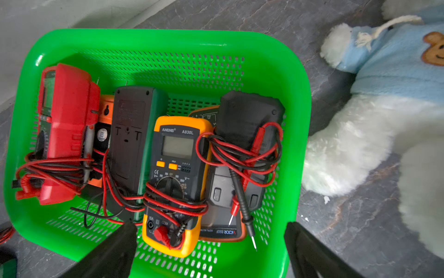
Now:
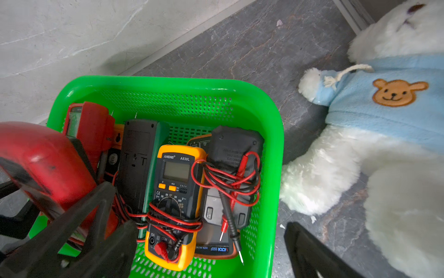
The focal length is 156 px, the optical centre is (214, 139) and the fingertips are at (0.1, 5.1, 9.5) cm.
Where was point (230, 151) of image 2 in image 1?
[243, 122]
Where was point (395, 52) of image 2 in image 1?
out of view
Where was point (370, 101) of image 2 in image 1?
[418, 62]
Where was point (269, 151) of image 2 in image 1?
[291, 122]
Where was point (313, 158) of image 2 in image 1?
[338, 132]
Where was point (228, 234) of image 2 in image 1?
[238, 216]
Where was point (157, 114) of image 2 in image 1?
[153, 83]
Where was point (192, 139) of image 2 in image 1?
[194, 111]
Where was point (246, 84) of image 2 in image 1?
[267, 37]
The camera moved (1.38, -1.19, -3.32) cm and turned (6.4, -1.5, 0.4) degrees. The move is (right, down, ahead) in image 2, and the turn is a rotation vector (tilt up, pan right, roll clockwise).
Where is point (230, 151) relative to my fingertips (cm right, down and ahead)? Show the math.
Match in image 1: (243, 122)
Lens distortion: small
Corrected for the turn = (243, 122) rotated by (-6.4, 1.5, -0.4) degrees = (247, 139)
Shift in x = 247 - 230 = 17 px
Pixels from centre = 247 - 214 = 33 px
Depth = (focal length * move right - pixels from centre * move ahead) / shift = (156 * 1.38 - 33 * (-3.32)) / 17 = (215.28 - (-109.56)) / 17 = 324.84 / 17 = 19.1 cm
Right of the camera = (x - centre x) * depth / focal length = (230 - 214) * 19.1 / 156 = 2.0 cm
Down from the camera = (y - centre y) * depth / focal length = (151 - 139) * 19.1 / 156 = 1.5 cm
From the fingertips = (right, down, depth) - fingertips = (2.0, 1.5, 19.1) - (0.1, 5.1, 9.5) = (1.9, -3.6, 9.6) cm
Between the fingers? no
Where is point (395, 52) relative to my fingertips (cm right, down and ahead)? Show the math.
Match in image 1: out of view, so can't triangulate
Depth by eye: about 17.7 cm
Right of the camera: about 20.7 cm
Down from the camera: about -9.2 cm
From the fingertips = (right, down, depth) - fingertips = (20.7, -9.2, 17.7) - (0.1, 5.1, 9.5) = (20.6, -14.3, 8.2) cm
Between the fingers? no
